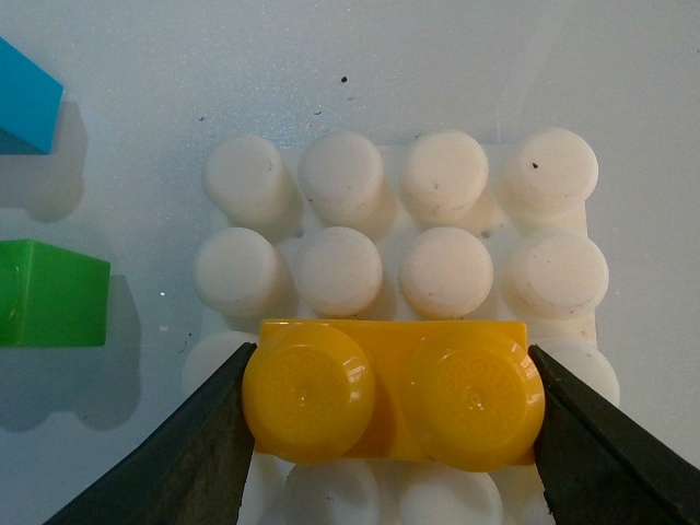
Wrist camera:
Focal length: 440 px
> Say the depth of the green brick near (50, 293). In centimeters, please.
12.9 cm
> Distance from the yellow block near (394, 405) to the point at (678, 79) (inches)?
6.1 in
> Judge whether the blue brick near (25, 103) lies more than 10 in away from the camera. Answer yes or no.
no
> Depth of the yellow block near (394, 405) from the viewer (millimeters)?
89 mm
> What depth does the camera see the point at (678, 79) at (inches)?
6.0 in
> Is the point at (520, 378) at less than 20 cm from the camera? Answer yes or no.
yes
